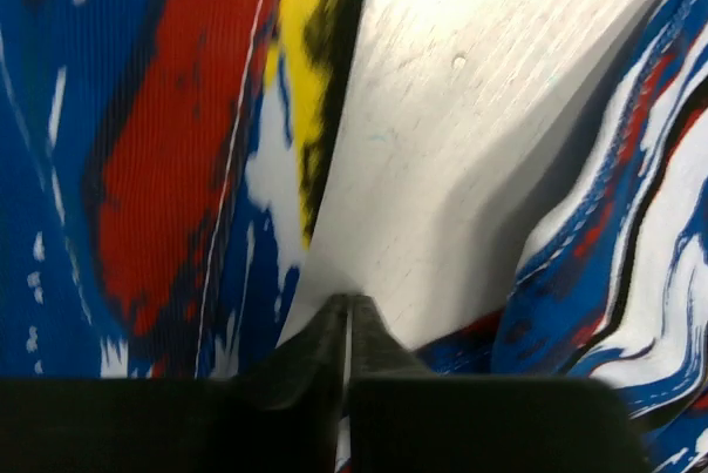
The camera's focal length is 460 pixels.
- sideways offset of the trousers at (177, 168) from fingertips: 39 mm left
